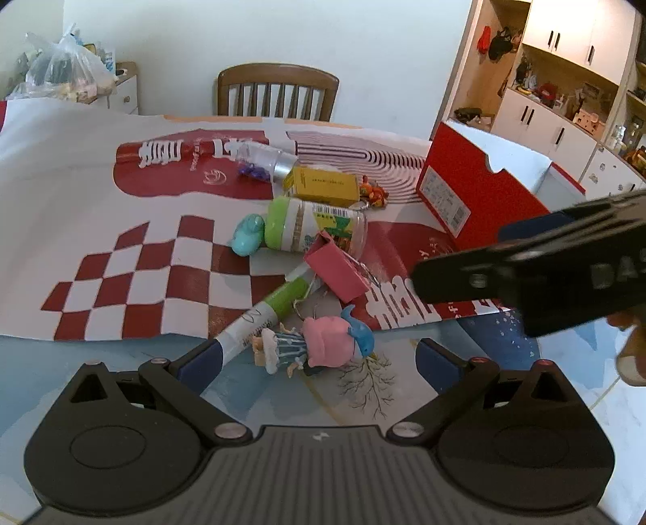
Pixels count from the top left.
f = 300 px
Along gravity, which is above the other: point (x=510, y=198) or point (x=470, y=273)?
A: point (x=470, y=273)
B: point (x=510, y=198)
A
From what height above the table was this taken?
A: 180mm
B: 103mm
A
